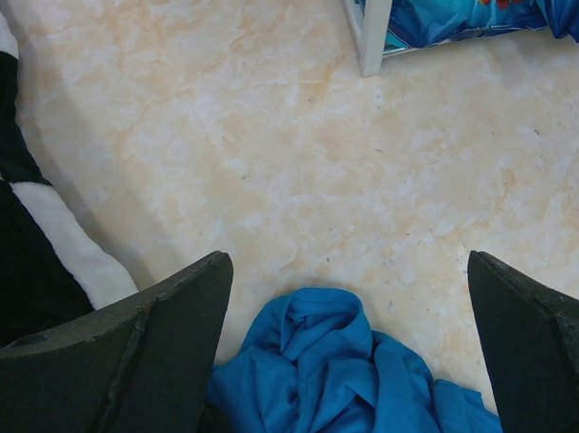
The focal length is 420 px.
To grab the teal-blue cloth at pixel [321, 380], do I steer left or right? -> left
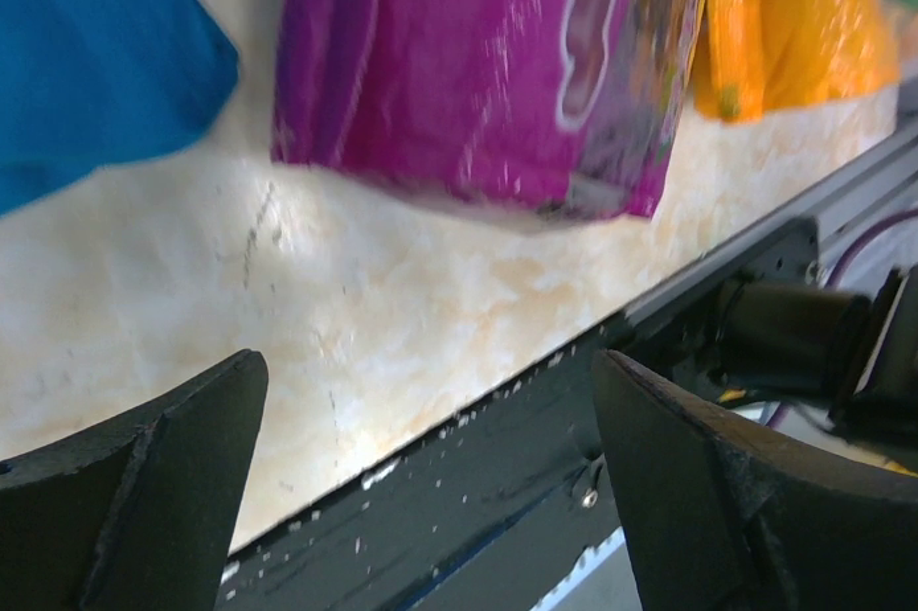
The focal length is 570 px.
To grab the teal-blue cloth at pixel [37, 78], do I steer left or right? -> left
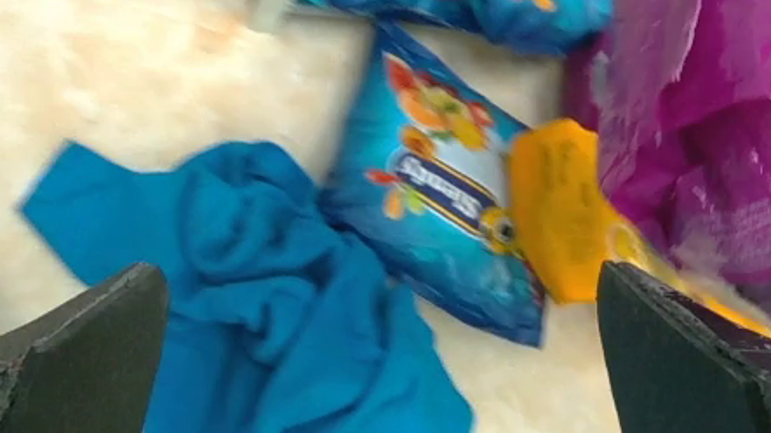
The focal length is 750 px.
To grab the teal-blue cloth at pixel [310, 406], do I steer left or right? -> left
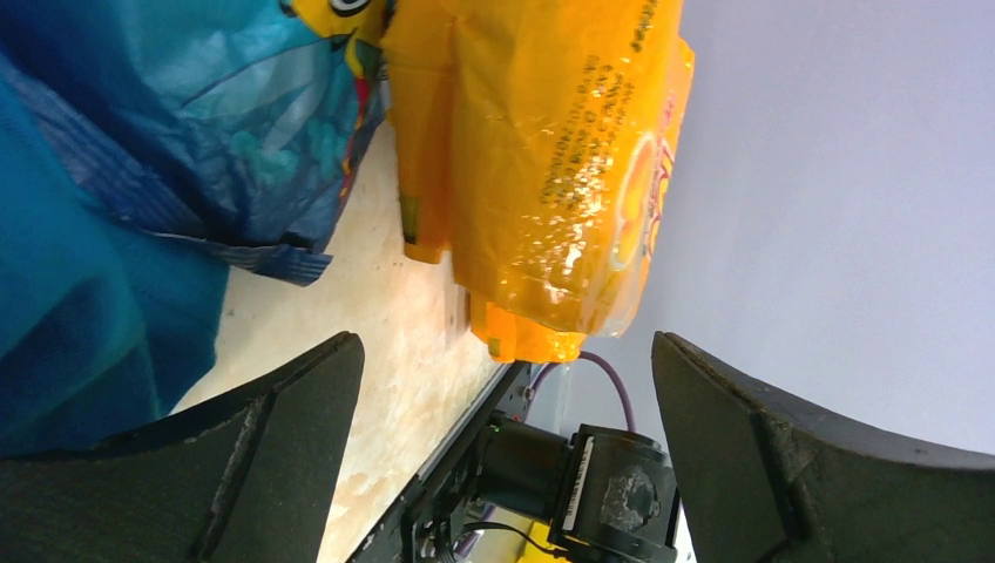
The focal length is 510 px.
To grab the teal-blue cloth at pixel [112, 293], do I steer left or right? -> left
